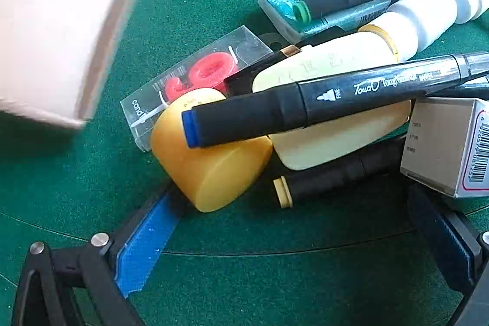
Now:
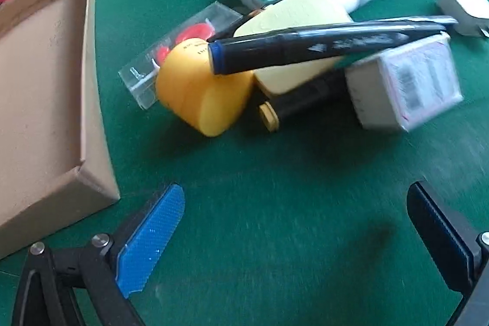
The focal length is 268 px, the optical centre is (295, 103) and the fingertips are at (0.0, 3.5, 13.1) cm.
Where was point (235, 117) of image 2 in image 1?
[245, 186]
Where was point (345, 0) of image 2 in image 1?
[403, 44]
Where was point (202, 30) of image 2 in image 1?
[222, 63]
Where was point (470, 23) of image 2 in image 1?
out of view
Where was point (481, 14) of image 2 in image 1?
out of view
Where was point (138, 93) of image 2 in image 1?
[139, 132]
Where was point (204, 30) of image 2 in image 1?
[224, 63]
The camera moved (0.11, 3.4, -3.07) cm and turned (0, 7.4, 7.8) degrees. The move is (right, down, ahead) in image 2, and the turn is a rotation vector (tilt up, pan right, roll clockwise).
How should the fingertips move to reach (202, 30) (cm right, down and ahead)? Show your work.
Same point in image 1: (222, 63)
Lens distortion: too large to triangulate
Estimated depth: about 16.7 cm
Right of the camera: about -6.3 cm
Down from the camera: about -4.9 cm
From the fingertips = (right, down, depth) - fingertips = (-6.3, -4.9, 16.7) - (0.0, 3.5, 13.1) = (-6.3, -8.4, 3.6) cm
If I closed now, would that point be between the fingertips? no
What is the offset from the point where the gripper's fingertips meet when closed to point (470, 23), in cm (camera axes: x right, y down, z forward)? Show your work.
Same point in image 1: out of view, so can't triangulate
Estimated depth: about 18.2 cm
Right of the camera: about 14.6 cm
Down from the camera: about -6.7 cm
From the fingertips = (right, down, depth) - fingertips = (14.6, -6.7, 18.2) - (0.0, 3.5, 13.1) = (14.6, -10.2, 5.1) cm
If I closed now, would that point be between the fingertips? no
